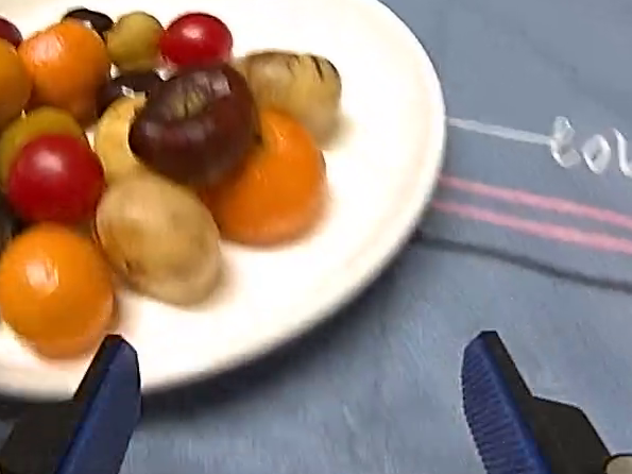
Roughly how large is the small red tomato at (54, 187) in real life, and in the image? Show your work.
Actual size ≈ 2.7 cm
Edges: (53, 221), (56, 133)
Size in the image = √((56 - 53)² + (221 - 133)²) = 88 px
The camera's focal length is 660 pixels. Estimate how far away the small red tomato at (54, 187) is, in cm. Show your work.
Depth = focal length × actual size / size in the image = 660 × 2.7 / 88 = 20.3 cm
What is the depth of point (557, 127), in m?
0.28
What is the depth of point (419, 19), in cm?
34.6
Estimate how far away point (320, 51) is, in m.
0.30
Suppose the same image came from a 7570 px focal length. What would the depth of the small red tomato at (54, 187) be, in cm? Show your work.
Depth = focal length × actual size / size in the image = 7570 × 2.7 / 88 = 232.3 cm
